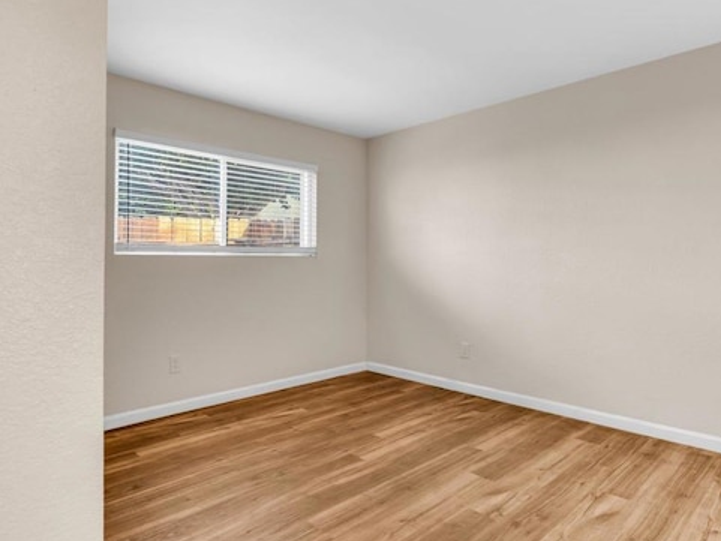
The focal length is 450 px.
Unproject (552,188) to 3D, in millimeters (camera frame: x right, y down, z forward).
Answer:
(1475, -633, 3493)

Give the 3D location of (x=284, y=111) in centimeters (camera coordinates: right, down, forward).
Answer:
(-67, -138, 387)

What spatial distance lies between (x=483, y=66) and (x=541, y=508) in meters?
2.67

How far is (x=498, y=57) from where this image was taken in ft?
9.62

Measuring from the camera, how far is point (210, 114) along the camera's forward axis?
358 centimetres

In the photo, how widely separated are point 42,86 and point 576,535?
2420 mm

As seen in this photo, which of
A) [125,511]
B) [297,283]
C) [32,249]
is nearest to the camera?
[32,249]

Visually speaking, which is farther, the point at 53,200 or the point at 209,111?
the point at 209,111

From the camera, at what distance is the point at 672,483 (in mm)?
2358

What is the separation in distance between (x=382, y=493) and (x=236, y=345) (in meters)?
1.98

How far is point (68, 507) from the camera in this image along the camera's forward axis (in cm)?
107

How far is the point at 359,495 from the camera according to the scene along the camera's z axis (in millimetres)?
2185

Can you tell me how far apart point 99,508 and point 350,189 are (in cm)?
386

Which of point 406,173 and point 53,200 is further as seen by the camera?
point 406,173

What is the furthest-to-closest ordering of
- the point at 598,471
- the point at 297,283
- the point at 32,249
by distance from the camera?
the point at 297,283, the point at 598,471, the point at 32,249

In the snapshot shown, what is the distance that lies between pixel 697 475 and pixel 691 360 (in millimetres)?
733

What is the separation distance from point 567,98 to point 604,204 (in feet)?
2.83

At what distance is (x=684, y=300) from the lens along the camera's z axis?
9.49ft

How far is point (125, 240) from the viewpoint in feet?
10.3

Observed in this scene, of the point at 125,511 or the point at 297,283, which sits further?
the point at 297,283

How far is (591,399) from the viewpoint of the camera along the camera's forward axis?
327 centimetres

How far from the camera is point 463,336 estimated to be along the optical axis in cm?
401

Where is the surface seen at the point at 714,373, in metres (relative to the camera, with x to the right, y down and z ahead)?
(2.17, 0.64, 2.79)
